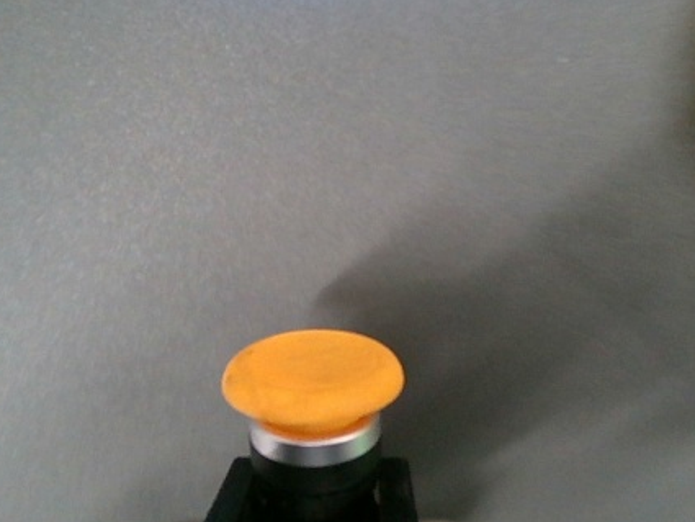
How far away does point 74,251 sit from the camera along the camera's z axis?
0.519 ft

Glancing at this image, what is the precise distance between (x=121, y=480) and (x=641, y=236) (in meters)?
0.151

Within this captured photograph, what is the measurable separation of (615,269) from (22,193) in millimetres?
144

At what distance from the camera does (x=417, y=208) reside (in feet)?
0.487

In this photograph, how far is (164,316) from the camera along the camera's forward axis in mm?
161

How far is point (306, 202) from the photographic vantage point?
5.92 inches

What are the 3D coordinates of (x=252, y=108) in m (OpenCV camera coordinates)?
(-0.022, -0.035, 0.145)

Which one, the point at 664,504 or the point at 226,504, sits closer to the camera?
the point at 226,504

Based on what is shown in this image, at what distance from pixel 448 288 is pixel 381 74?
0.052m

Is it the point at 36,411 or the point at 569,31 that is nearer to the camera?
the point at 569,31

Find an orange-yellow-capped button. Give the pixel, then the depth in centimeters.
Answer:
(311, 377), 13.1 centimeters

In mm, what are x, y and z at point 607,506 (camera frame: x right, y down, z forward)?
(70, 66, 167)

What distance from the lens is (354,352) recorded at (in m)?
0.138

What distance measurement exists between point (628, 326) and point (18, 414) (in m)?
0.163

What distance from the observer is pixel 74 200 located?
6.08 inches

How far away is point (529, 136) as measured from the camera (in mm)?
142

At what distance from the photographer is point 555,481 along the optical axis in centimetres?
16.6
